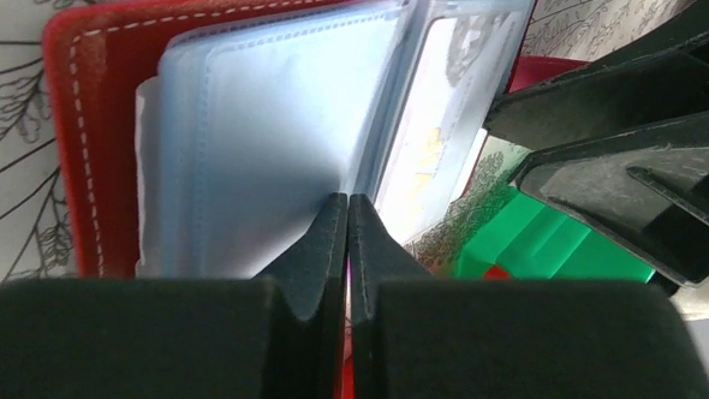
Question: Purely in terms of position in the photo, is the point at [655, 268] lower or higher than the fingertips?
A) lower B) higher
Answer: A) lower

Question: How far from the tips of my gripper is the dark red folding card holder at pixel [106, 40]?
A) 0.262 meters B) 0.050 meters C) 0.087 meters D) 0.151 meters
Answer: C) 0.087 meters

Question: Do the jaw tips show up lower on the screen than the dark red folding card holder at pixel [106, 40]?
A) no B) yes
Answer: B) yes

